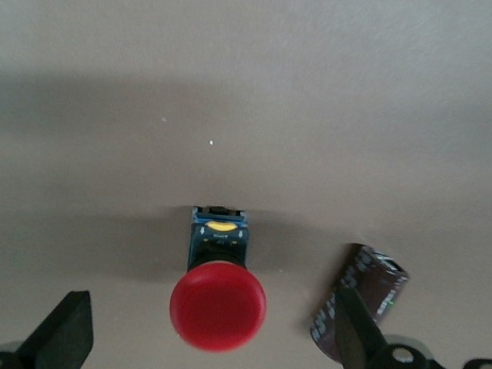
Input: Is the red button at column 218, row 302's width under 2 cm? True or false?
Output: False.
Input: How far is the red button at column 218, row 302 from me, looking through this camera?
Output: 16.1 cm.
